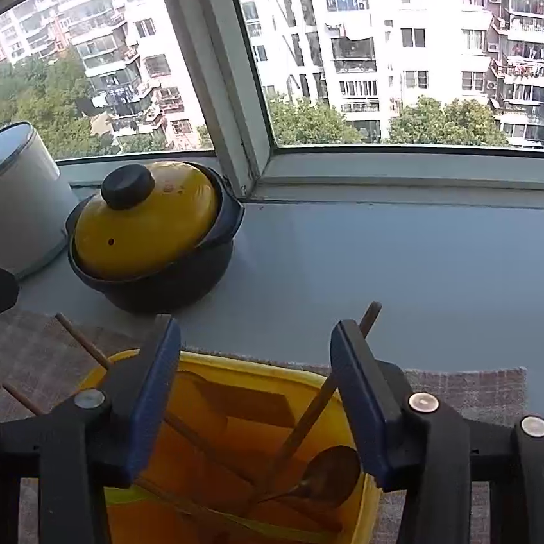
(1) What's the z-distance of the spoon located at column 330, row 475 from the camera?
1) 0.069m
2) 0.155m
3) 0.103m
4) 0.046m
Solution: 2)
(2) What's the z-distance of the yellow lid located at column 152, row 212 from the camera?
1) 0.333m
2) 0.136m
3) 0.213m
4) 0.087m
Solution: 1)
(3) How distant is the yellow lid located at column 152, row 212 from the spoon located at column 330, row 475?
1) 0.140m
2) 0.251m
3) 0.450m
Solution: 2)
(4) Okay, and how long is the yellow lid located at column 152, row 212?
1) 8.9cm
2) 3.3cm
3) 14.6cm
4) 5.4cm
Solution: 3)
